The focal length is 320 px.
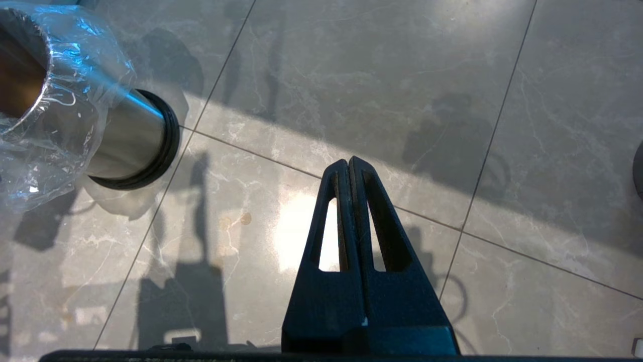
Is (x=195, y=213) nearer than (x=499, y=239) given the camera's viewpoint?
No

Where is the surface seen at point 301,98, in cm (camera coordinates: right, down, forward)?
(-4.7, -17.8, 67.8)

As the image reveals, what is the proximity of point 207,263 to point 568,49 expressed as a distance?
846mm

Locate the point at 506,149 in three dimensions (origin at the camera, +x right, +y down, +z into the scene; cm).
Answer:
(35.4, -6.6, 62.4)

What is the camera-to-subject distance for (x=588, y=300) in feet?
1.878

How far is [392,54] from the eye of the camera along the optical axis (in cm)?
67.9

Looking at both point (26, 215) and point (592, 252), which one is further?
point (26, 215)

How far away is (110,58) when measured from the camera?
0.487 meters

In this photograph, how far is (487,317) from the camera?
57.7 cm

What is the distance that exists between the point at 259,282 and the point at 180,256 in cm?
17.2

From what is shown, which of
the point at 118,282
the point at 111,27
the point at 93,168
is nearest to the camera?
the point at 93,168

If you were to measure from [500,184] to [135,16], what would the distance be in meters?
0.873

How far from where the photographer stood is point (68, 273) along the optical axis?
65.4 centimetres

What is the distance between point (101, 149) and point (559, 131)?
2.739ft

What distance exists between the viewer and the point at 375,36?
68.9 centimetres

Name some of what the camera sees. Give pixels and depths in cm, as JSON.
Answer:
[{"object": "trash bin", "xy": [125, 138], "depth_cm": 55.8}]

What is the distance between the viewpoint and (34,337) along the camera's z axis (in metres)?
0.638

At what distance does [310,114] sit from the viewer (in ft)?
2.202
